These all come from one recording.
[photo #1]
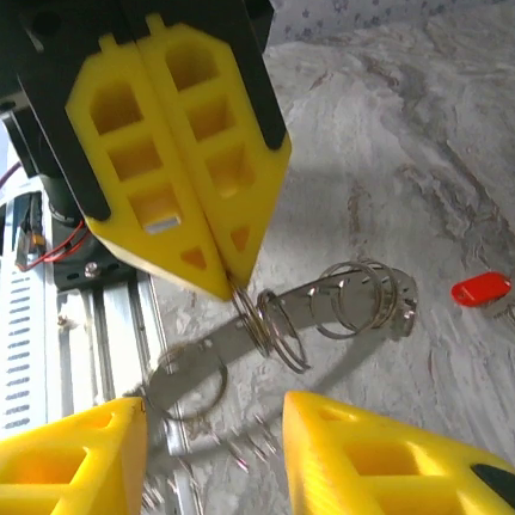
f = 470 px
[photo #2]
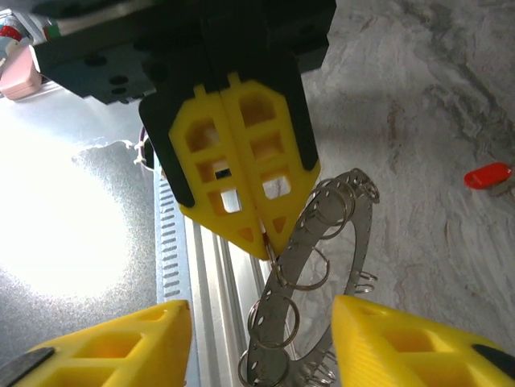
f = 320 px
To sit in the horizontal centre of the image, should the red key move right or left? Left
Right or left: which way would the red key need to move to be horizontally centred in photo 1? Left
